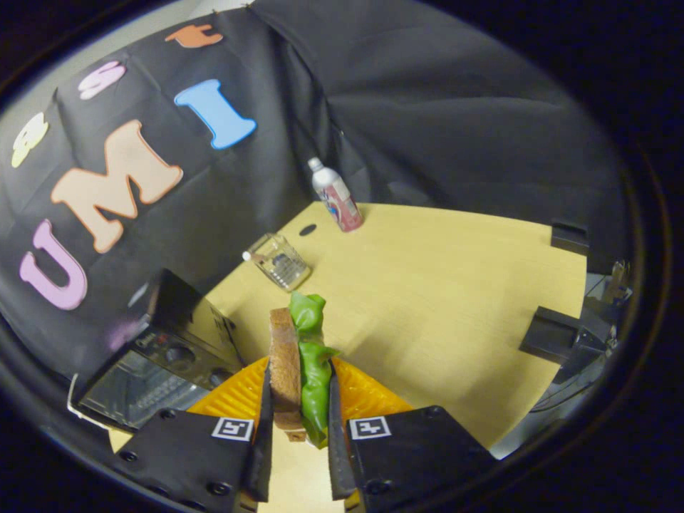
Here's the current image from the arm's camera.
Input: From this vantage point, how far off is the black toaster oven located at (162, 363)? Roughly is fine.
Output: 7 in
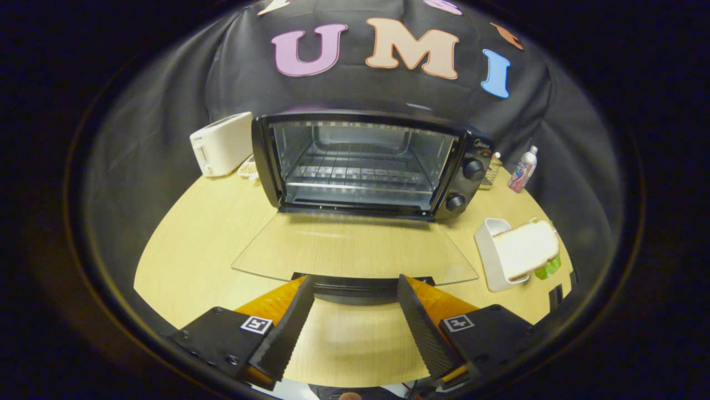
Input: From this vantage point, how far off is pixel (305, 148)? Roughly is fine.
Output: 14 in
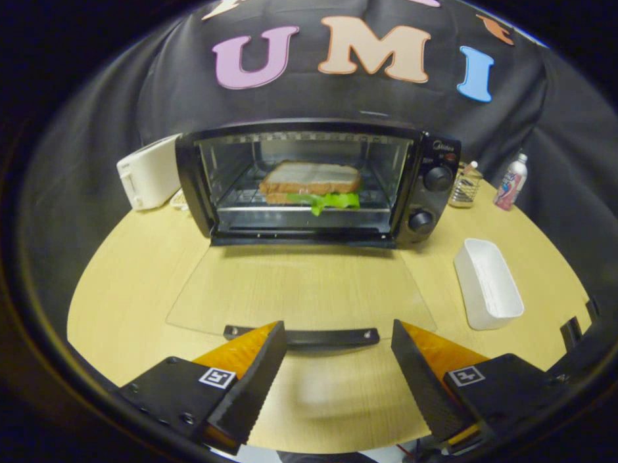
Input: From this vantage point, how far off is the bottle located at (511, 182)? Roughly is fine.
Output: 14 in
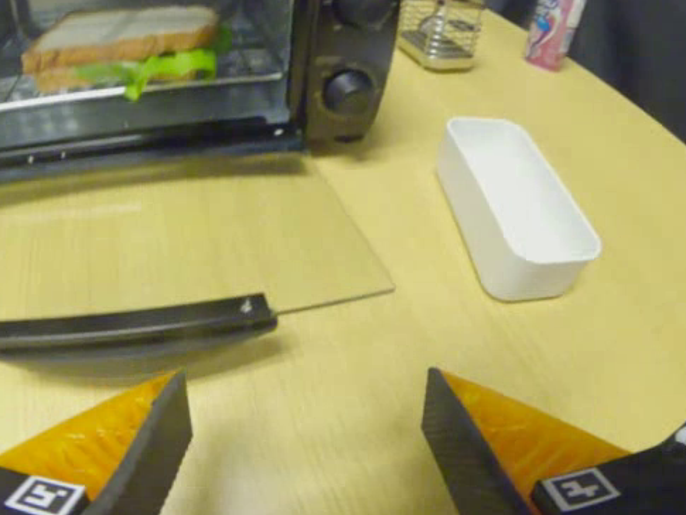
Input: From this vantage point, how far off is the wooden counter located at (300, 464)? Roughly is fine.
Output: 8 in
